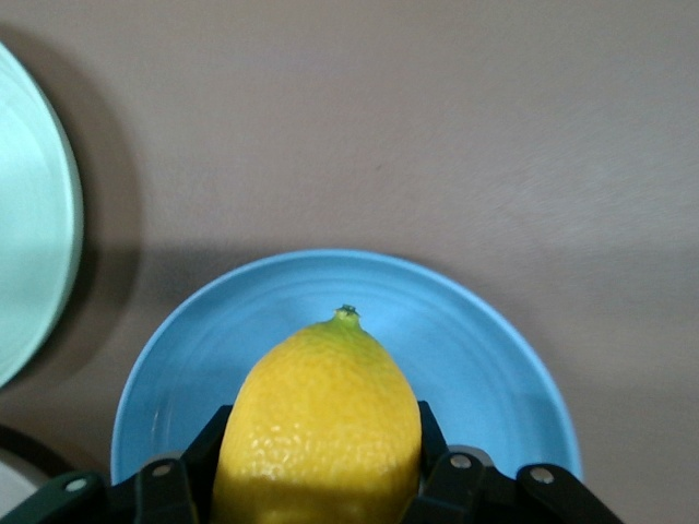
3D distance between pixel (103, 453) and the lemon near (318, 420): 6.5 in.
further back: pixel (144, 67) or the lemon near (318, 420): Pixel (144, 67).
pixel (48, 217) depth estimate: 7.8 in.
